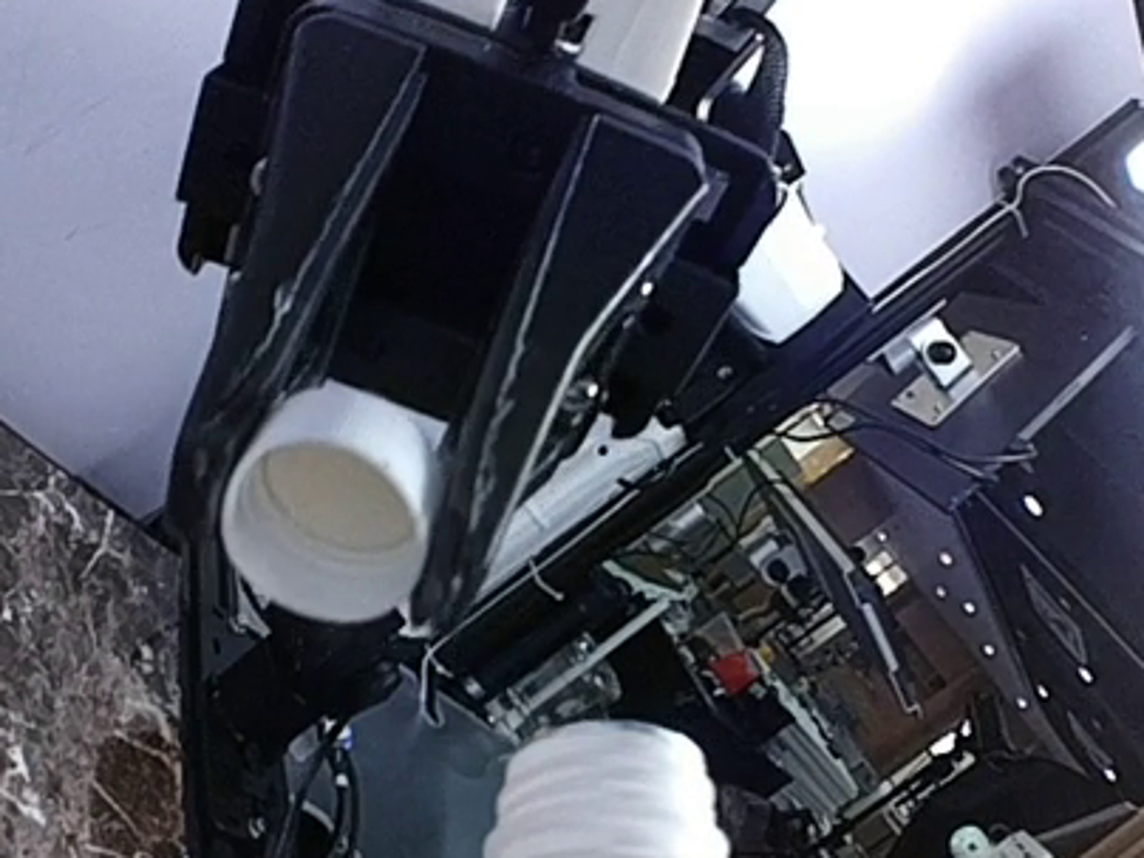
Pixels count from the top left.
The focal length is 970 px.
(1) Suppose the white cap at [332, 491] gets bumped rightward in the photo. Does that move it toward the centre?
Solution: yes
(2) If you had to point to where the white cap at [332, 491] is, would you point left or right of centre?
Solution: left
